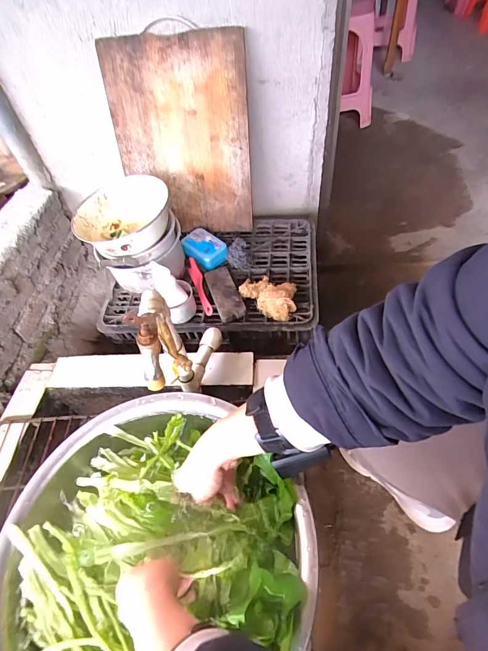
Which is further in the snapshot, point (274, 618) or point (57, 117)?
point (57, 117)

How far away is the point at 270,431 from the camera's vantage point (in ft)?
1.229

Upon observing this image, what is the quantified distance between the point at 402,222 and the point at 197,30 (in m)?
0.958

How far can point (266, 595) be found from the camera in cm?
40.0

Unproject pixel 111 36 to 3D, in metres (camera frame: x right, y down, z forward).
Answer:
(-0.265, -0.579, 0.718)

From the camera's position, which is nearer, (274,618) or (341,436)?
(341,436)

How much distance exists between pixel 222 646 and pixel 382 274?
114.1 centimetres

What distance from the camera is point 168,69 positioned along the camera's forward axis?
733mm

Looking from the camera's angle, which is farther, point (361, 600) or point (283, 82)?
point (283, 82)

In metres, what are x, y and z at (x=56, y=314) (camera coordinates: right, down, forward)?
(-0.532, -0.031, 1.016)

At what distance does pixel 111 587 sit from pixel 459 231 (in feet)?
4.594

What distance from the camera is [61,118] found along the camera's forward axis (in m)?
0.847

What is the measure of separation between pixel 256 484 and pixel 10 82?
3.159 feet

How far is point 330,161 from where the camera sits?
1025 mm

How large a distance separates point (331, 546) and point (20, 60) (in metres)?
1.189

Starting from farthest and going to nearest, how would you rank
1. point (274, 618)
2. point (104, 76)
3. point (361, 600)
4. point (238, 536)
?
point (104, 76) → point (361, 600) → point (238, 536) → point (274, 618)

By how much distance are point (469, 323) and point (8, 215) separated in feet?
3.418

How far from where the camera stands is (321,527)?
76.7 centimetres

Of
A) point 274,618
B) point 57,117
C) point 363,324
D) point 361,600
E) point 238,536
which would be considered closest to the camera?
point 363,324

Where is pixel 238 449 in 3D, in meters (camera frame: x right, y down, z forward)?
(-0.007, 0.140, 0.407)

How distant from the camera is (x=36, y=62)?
0.744m

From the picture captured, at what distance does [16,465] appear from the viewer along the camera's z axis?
26.05 inches

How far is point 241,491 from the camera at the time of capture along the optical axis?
0.481 m
